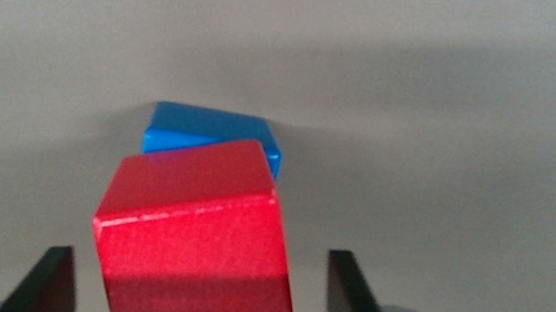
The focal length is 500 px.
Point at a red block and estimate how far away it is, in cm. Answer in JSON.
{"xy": [188, 219], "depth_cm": 12.6}
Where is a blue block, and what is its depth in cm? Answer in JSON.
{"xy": [179, 126], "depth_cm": 18.6}
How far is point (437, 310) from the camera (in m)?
0.234
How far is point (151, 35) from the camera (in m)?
0.210
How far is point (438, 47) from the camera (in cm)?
21.5
